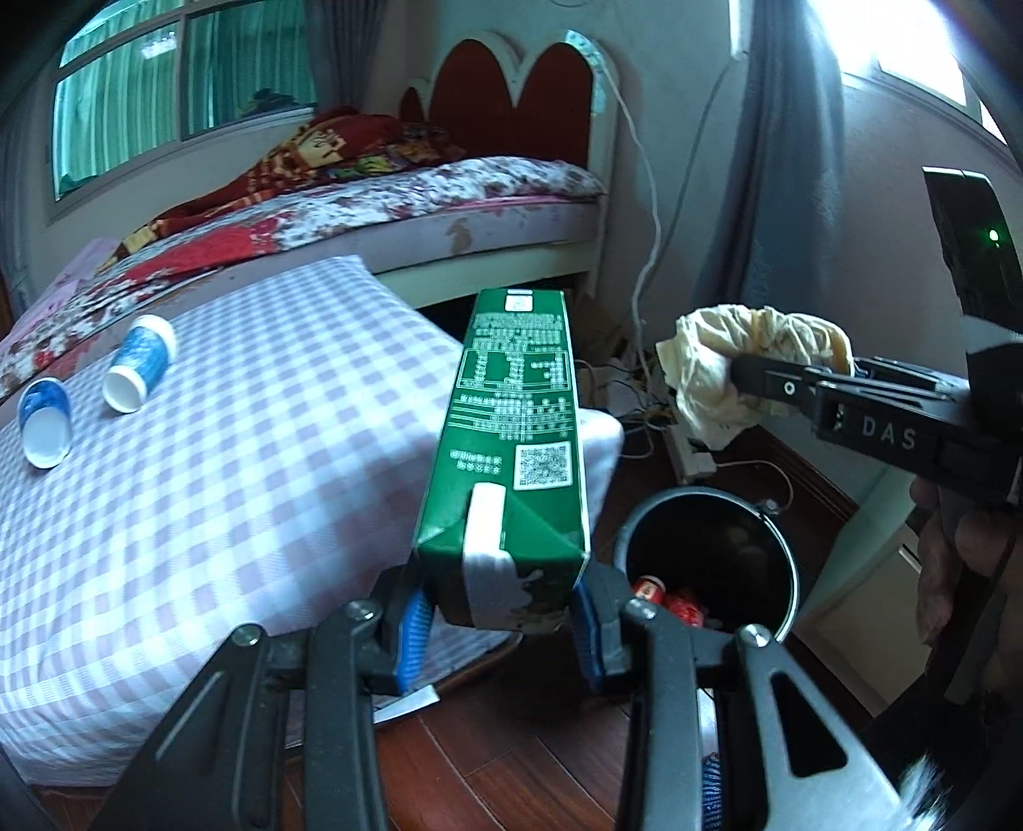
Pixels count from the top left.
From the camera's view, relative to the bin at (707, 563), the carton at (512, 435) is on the left.
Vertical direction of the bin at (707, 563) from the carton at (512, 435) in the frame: down
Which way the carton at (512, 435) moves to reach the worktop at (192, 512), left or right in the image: left.
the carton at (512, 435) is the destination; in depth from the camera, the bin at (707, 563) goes closer
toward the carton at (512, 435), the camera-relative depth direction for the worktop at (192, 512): closer
